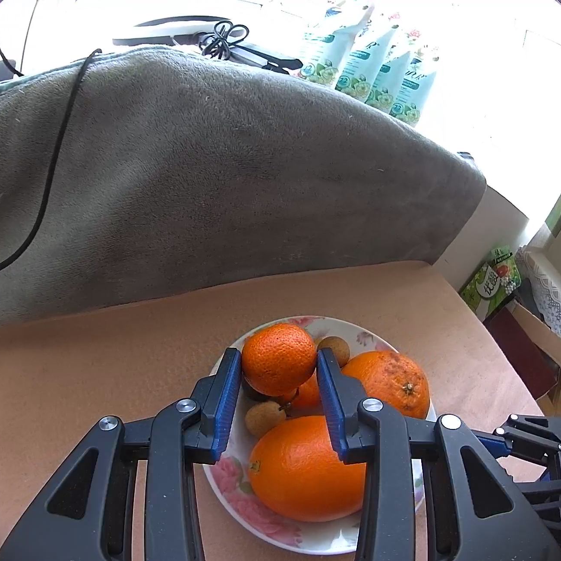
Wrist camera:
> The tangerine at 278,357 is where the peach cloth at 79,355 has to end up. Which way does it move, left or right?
Right
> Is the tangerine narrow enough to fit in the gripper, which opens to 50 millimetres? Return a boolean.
True
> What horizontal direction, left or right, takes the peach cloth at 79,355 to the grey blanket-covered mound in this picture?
Right
